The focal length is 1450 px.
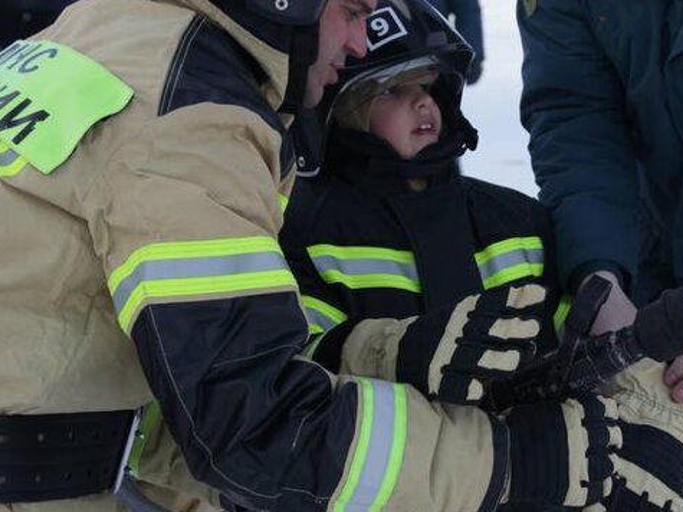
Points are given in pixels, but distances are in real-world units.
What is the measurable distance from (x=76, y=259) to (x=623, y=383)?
2.90 feet

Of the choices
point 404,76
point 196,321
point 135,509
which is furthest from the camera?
point 404,76

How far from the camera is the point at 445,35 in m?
2.52

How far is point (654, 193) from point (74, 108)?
1.34m

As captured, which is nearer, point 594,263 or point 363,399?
point 363,399

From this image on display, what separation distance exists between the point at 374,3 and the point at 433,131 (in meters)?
0.43

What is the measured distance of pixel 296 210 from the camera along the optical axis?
2.44 metres

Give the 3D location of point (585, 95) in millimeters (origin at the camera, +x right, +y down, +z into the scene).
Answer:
(463, -304, 2716)

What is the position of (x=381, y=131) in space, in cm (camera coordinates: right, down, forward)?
(7, -21, 245)

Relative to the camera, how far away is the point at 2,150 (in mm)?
1775

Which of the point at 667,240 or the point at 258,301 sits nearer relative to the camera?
the point at 258,301

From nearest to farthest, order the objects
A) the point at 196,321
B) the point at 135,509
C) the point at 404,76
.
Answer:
1. the point at 196,321
2. the point at 135,509
3. the point at 404,76

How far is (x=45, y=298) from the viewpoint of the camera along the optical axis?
1786 millimetres

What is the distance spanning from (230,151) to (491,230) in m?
0.85

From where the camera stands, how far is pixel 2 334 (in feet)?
5.87

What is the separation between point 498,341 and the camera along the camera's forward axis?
6.73 ft

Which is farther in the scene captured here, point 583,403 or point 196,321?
point 583,403

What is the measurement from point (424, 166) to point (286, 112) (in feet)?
1.38

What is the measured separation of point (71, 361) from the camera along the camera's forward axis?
1831mm

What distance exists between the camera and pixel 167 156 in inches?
67.3

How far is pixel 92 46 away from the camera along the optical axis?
1.86 metres

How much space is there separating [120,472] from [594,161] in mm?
1122

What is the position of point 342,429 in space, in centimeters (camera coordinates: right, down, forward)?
(0, 21, 182)
